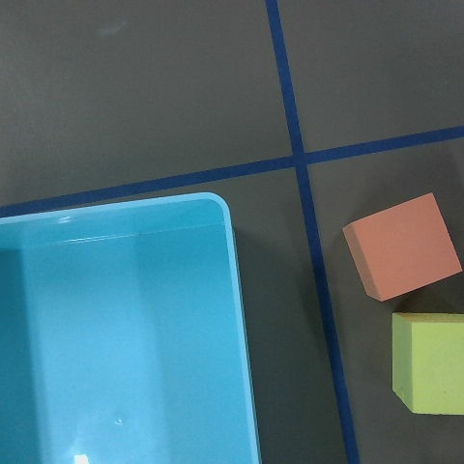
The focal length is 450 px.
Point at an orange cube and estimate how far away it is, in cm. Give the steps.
Position in the image: (400, 246)
Opposite edges: (387, 209), (416, 287)
Size in pixels = √((416 - 387)² + (287 - 209)²) = 83 px
Real size ≈ 6.0 cm
Depth = focal length · real size / size in pixels = 450 · 6.0 / 83 = 32.5 cm
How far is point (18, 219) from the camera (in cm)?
28.6
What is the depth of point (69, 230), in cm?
33.5
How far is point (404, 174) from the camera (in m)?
0.383
